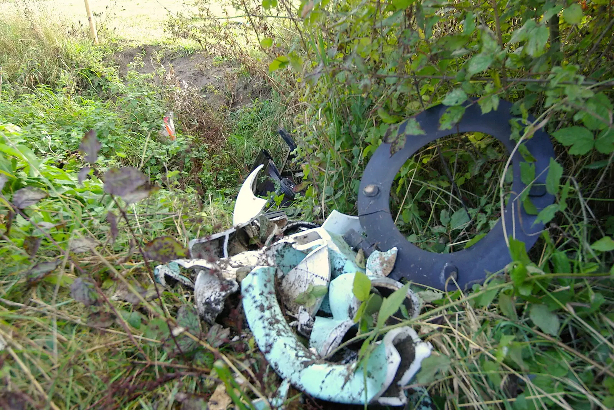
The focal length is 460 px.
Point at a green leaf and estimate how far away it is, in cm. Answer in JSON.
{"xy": [392, 304], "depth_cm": 64.9}
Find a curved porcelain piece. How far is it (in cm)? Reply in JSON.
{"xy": [247, 200], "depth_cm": 117.7}
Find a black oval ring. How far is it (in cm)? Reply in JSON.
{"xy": [489, 244], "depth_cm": 85.5}
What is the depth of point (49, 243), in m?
0.889
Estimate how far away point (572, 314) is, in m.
0.669
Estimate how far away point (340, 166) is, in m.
1.119
